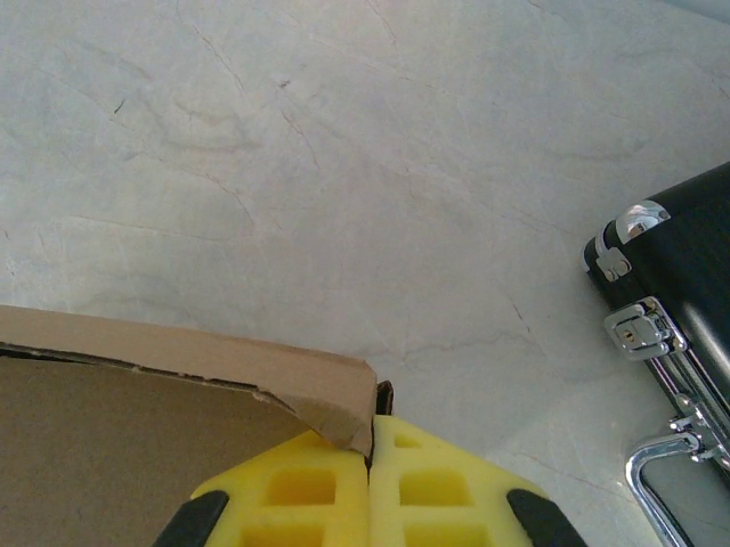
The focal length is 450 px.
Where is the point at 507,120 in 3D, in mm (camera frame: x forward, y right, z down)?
(286, 94, -99)

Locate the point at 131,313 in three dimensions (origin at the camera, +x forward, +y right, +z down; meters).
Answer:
(0.257, -0.131, 0.022)

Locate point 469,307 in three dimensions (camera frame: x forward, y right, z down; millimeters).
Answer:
(249, 61, 18)

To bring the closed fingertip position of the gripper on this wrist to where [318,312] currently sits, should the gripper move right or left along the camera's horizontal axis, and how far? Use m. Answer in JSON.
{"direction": "left", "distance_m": 0.024}

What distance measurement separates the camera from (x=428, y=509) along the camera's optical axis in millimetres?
60

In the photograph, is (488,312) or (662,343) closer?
(662,343)

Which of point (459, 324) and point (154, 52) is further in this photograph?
point (154, 52)

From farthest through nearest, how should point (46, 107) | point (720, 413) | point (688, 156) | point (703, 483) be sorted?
point (46, 107), point (688, 156), point (703, 483), point (720, 413)

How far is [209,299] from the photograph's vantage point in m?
0.257

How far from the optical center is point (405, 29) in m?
0.313

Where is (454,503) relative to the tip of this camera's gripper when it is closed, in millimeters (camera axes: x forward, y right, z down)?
(-22, 14, 1)

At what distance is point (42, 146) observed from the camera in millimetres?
296

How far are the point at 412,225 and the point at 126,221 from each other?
0.578 feet

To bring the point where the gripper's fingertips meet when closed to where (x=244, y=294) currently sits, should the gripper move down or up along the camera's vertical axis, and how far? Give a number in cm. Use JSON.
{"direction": "up", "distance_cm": 2.4}

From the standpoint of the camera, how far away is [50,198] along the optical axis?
11.14 inches

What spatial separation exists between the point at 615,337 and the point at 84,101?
0.362 metres

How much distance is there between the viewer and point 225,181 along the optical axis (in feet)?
0.923

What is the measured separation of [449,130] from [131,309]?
0.222m

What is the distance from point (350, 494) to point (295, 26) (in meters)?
0.332

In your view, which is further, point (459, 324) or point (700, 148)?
point (700, 148)

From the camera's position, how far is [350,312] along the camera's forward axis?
0.825 ft

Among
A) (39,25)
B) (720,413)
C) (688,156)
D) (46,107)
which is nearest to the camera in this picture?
(720,413)

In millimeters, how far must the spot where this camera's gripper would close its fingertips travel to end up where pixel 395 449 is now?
18

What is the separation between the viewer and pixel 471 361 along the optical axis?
0.240 meters

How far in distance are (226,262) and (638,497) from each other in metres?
0.245

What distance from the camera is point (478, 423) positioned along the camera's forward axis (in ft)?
0.755

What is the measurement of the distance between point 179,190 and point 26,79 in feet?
0.502
